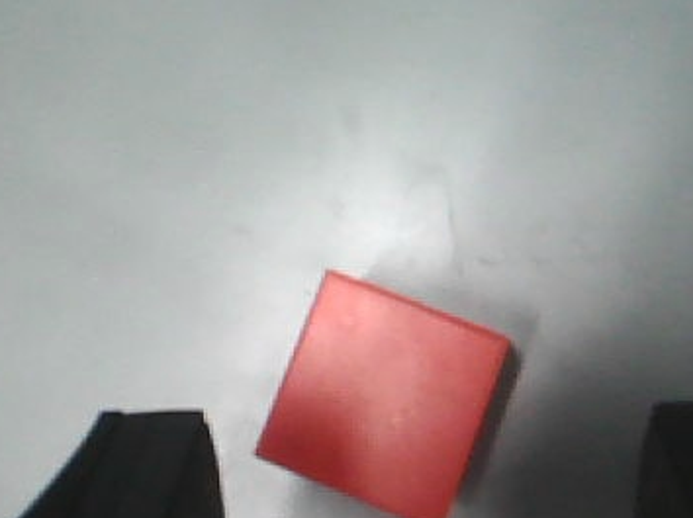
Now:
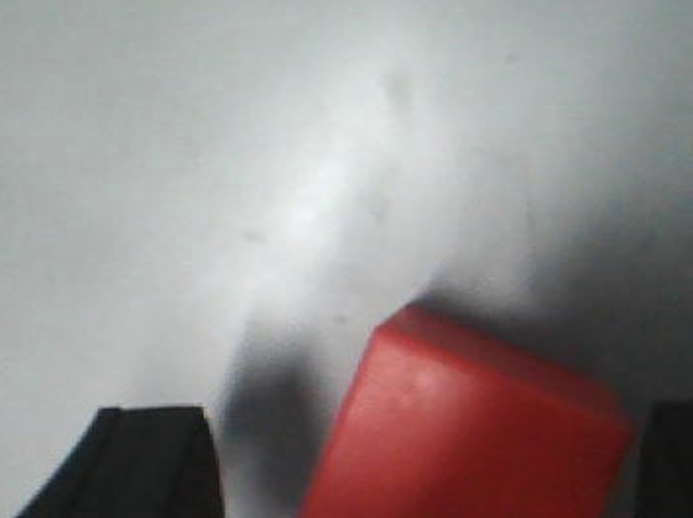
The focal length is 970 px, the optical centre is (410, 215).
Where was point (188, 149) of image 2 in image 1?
[191, 166]
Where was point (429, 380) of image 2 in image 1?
[366, 307]
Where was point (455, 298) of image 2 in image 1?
[394, 274]
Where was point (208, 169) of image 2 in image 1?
[206, 181]
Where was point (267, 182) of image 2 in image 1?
[251, 190]
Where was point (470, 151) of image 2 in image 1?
[406, 164]
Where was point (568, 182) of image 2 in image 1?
[479, 186]
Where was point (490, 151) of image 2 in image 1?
[421, 164]
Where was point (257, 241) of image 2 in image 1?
[243, 235]
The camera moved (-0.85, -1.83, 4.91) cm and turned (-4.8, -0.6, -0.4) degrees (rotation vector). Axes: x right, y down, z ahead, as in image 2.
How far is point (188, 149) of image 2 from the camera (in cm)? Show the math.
Match in image 1: (191, 166)
Lens distortion: small
Without the rotation = (191, 166) rotated by (4.8, 0.6, 0.4) degrees = (201, 83)
Disparity in y = 83 − 149 = -66 px
Pixels from centre = 83 − 215 = -132 px
Depth = (focal length × move down − pixels from centre × move ahead) ÷ disparity = (970 × (-1.83) − (-132) × 4.91) ÷ (-66) = (-1775.1 − (-648.12)) ÷ (-66) = -1126.98 ÷ (-66) = 17.1 cm
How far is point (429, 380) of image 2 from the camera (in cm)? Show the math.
Match in image 1: (366, 307)
Lens distortion: small
Without the rotation = (366, 307) rotated by (4.8, 0.6, 0.4) degrees = (376, 225)
Disparity in y = 225 − 380 = -155 px
Pixels from centre = 225 − 215 = 10 px
Depth = (focal length × move down − pixels from centre × move ahead) ÷ disparity = (970 × (-1.83) − 10 × 4.91) ÷ (-155) = (-1775.1 − 49.1) ÷ (-155) = -1824.2 ÷ (-155) = 11.8 cm
